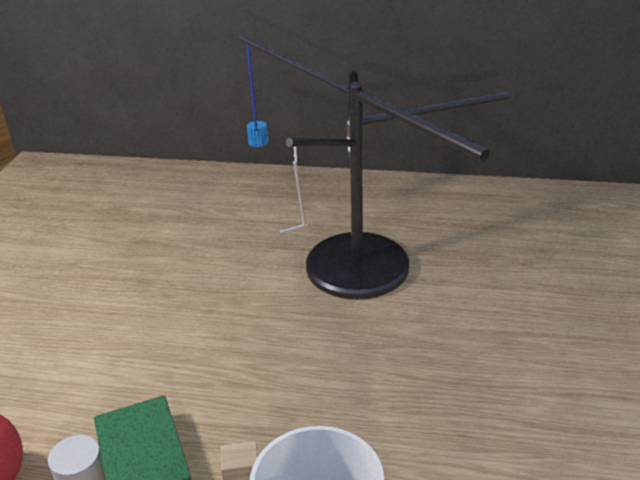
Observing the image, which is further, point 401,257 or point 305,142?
point 401,257

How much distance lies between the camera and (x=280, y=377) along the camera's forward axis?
741 mm

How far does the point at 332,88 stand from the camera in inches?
40.05

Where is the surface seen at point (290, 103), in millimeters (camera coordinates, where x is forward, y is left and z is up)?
(1041, 41, 190)

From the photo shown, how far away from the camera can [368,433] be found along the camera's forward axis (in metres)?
0.678

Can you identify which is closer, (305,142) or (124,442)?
(124,442)

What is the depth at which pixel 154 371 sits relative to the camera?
75.5 cm

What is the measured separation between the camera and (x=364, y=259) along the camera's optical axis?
0.875 m

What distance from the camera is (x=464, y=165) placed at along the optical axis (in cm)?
104.9

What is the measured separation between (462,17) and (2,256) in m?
0.648

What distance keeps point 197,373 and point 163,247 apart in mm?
235

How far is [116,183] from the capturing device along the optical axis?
1.074 m

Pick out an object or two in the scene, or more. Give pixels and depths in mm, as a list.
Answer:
- block [238, 460]: 626 mm
- gear [258, 134]: 828 mm

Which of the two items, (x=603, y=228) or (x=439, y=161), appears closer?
(x=603, y=228)

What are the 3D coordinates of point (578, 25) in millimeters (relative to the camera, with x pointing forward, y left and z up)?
(914, -317, 263)

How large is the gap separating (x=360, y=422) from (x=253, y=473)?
19.9 cm

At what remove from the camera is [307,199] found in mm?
1018

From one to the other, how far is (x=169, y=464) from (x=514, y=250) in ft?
1.603
